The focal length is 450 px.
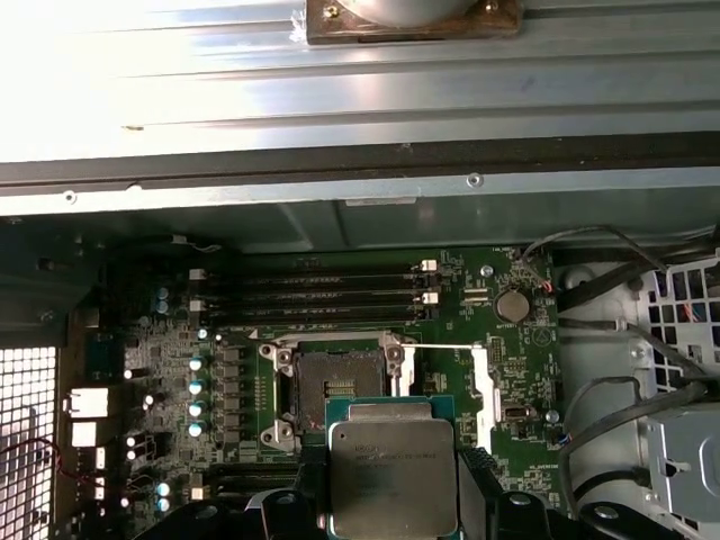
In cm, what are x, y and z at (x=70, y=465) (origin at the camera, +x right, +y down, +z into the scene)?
(-17.3, 11.3, 26.3)

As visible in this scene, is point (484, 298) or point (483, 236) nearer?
point (483, 236)

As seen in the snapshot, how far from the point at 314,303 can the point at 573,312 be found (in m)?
0.177

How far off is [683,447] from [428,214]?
0.157 meters

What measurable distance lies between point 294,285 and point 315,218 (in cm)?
8.6

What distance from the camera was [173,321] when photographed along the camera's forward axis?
29.5 cm

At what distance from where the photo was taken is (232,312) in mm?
294

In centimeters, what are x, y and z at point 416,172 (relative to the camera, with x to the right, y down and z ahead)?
(1.9, -3.4, 14.8)

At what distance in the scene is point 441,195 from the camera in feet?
0.486

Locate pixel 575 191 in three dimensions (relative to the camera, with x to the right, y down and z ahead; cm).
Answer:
(7.3, -2.8, 14.9)

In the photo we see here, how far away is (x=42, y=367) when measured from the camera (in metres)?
0.248

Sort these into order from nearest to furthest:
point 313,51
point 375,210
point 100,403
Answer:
point 375,210, point 100,403, point 313,51

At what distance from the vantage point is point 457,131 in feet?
1.054

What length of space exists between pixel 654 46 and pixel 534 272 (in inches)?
7.83

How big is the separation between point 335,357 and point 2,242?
7.15 inches

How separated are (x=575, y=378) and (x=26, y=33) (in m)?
0.482

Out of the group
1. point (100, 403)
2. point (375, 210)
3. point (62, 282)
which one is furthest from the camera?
point (100, 403)

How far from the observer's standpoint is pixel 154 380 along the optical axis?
29.0cm

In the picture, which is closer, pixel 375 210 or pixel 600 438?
pixel 375 210

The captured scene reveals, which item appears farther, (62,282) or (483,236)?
(483,236)

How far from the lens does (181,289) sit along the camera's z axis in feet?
0.977

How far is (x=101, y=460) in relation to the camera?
272 millimetres

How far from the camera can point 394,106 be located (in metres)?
0.327
